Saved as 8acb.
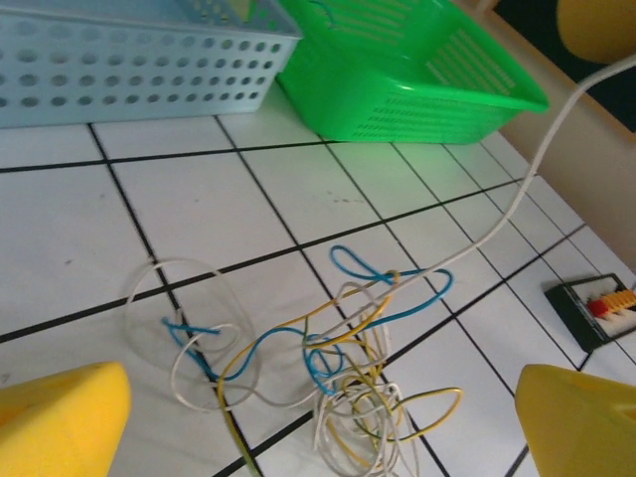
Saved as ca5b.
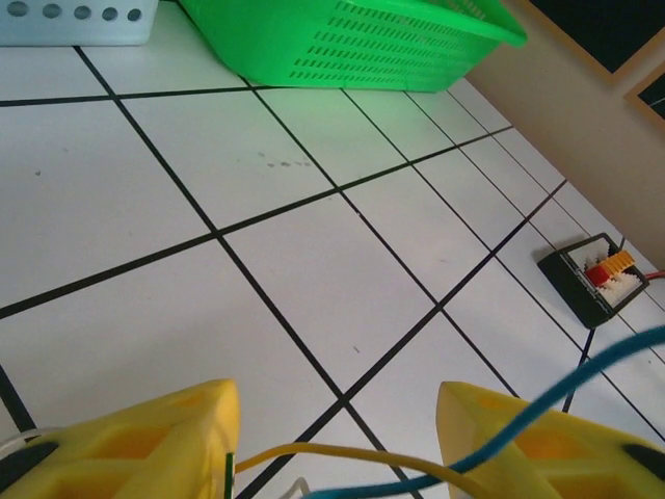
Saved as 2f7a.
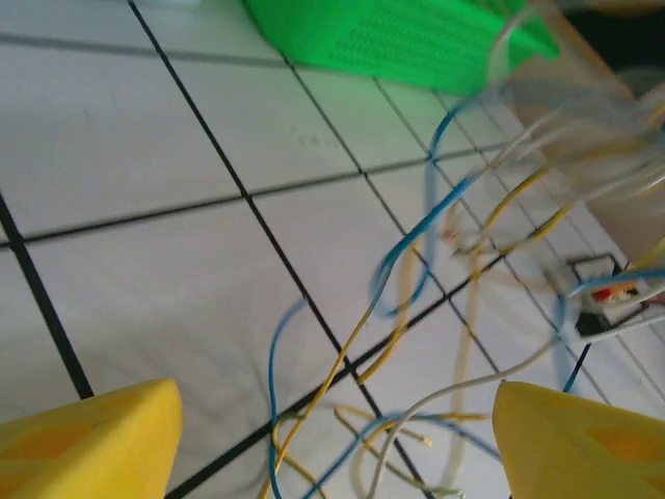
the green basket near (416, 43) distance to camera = 12.7 inches
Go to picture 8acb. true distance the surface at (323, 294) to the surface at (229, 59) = 7.2 inches
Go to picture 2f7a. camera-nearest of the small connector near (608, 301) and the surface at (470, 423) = the surface at (470, 423)
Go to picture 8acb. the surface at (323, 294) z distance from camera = 10.8 inches
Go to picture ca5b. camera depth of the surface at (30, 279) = 5.9 inches
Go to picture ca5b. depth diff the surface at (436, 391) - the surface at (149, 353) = 2.3 inches
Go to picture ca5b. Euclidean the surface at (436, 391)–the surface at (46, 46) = 10.9 inches
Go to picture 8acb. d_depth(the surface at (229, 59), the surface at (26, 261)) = 3.4 inches
